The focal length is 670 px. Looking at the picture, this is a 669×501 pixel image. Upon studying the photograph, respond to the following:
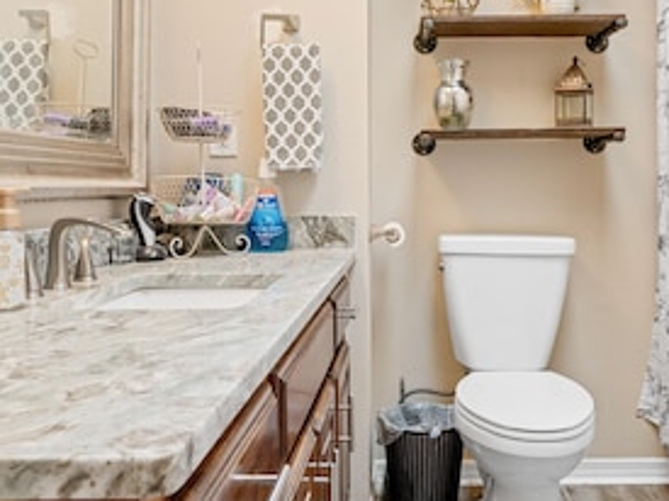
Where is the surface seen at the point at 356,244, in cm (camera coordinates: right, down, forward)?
(8, -3, 207)

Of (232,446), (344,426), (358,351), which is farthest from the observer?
(358,351)

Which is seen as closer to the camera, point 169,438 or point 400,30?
point 169,438

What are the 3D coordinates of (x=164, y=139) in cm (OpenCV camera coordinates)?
(-51, -35, 212)

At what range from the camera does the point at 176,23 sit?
2.07m

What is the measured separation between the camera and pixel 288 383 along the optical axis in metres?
1.05

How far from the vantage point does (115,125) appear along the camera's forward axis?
1.88m

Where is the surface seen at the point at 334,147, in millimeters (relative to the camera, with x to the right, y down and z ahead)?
(11, -325, 2050)

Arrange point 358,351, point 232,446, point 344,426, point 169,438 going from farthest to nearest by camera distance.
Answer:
point 358,351, point 344,426, point 232,446, point 169,438

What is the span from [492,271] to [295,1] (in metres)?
1.05

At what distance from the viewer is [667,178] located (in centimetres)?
197

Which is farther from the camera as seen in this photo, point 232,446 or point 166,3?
point 166,3

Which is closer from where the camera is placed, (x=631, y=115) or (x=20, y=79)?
(x=20, y=79)

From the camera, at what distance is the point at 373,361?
239cm

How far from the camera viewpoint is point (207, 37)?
2065mm

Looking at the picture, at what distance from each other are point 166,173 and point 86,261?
758 millimetres

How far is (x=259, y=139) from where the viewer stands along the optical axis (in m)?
2.09

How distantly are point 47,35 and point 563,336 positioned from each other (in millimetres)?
1823

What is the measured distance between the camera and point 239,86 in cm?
208

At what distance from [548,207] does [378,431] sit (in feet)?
3.21

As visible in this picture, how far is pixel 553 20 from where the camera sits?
202 centimetres

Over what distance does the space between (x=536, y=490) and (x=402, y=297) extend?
82cm

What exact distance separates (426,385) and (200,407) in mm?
1834
